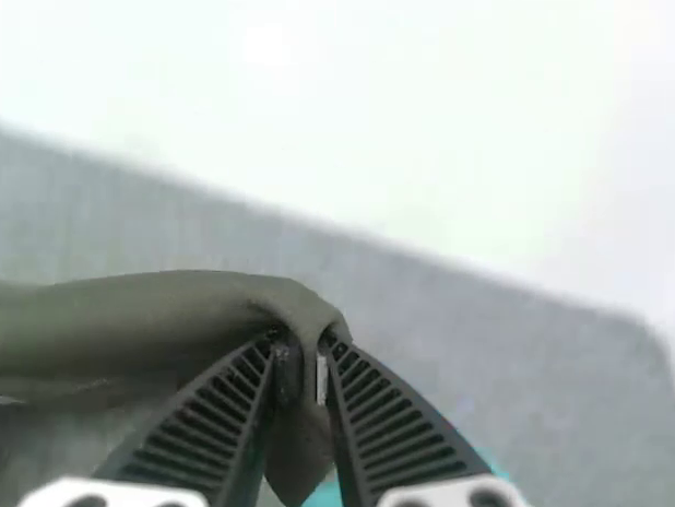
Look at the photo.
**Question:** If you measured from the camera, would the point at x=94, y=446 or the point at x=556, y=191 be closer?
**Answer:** point at x=94, y=446

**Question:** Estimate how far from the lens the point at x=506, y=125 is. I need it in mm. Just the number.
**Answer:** 471

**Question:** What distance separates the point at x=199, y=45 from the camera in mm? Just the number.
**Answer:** 443

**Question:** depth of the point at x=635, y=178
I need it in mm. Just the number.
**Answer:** 495

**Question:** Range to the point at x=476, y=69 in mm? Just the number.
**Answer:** 436

